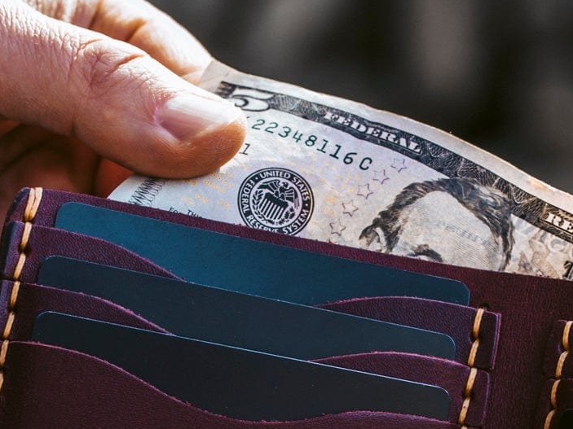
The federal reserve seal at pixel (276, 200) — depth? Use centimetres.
Roughly 38.2 cm.
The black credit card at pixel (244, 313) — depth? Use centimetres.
Roughly 34.2 cm.
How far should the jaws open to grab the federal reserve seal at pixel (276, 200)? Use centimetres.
Around 1.7 cm across.
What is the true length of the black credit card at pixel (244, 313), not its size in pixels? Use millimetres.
Roughly 84 mm at its longest.
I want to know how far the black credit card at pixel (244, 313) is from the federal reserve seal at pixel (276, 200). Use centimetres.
Around 4.9 cm.
